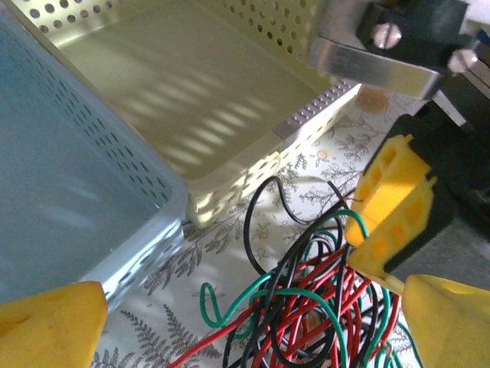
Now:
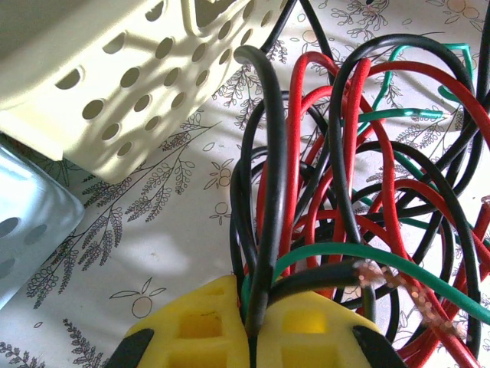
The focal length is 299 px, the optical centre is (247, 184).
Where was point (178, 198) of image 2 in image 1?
[236, 242]
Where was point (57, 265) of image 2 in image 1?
[162, 272]
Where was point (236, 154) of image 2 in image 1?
[272, 220]
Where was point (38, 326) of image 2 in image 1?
[149, 306]
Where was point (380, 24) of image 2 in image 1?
[365, 152]
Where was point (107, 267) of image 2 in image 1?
[191, 277]
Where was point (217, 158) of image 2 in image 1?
[261, 221]
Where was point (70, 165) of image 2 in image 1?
hidden
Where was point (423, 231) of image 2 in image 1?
hidden
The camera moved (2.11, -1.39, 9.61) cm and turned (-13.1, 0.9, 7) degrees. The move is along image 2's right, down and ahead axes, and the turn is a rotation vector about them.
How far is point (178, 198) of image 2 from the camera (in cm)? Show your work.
In image 1: (236, 242)
Lens distortion: small
With the camera's turn undone = (236, 242) rotated by (13.1, -0.9, -7) degrees = (234, 174)
Parallax in x = 234 - 178 = 56 px
Pixels from centre = 234 - 247 = -13 px
Depth = (focal length * move right - pixels from centre * move ahead) / parallax = (299 * 2.11 - (-13) * 9.61) / 56 = (630.89 - (-124.93)) / 56 = 755.82 / 56 = 13.5 cm
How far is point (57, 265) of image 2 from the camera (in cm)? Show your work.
In image 1: (162, 272)
Lens distortion: small
With the camera's turn undone = (162, 272) rotated by (13.1, -0.9, -7) degrees = (168, 211)
Parallax in x = 168 - 57 = 111 px
Pixels from centre = 168 - 247 = -79 px
Depth = (focal length * move right - pixels from centre * move ahead) / parallax = (299 * 2.11 - (-79) * 9.61) / 111 = (630.89 - (-759.19)) / 111 = 1390.08 / 111 = 12.5 cm
